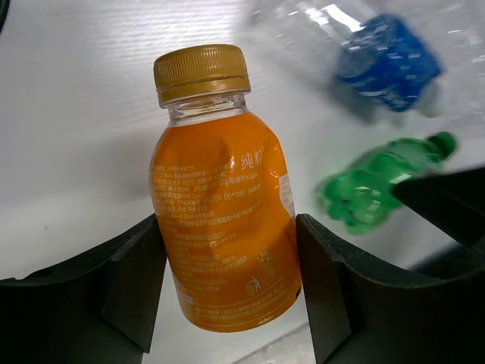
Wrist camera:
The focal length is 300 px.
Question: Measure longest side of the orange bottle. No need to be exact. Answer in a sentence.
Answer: The longest visible dimension of the orange bottle is 0.11 meters.

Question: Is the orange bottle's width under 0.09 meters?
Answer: Yes.

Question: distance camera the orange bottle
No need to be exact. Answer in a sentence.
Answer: The orange bottle lies at roughly 0.11 meters from the camera.

